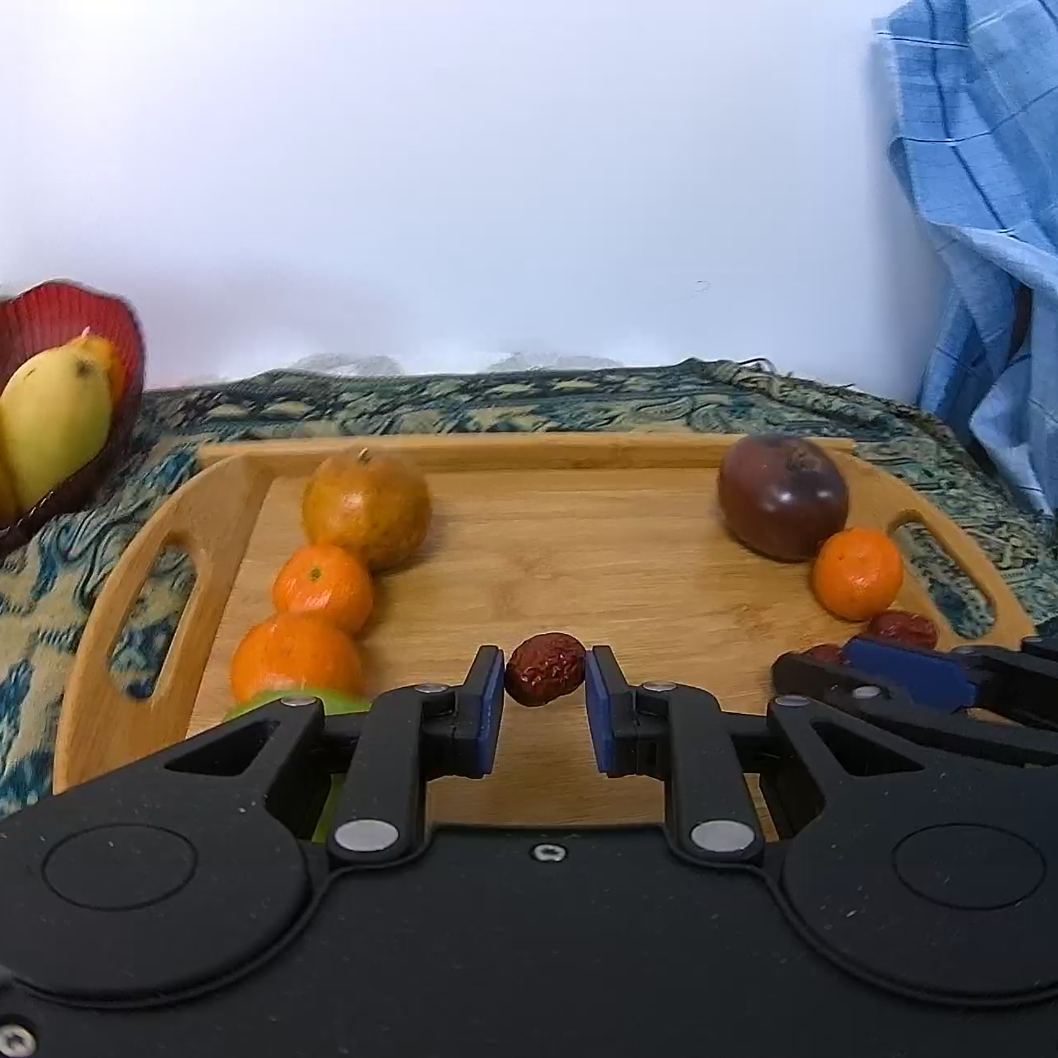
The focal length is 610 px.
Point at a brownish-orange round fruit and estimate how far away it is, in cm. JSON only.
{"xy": [365, 508], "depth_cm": 22.0}
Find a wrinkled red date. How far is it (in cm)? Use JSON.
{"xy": [546, 666], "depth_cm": 15.2}
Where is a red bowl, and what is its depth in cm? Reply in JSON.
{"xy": [119, 343], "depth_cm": 32.1}
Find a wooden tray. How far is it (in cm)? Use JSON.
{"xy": [551, 561], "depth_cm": 25.8}
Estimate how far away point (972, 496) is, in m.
0.362
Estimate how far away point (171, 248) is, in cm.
42.3
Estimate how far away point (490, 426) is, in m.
0.381
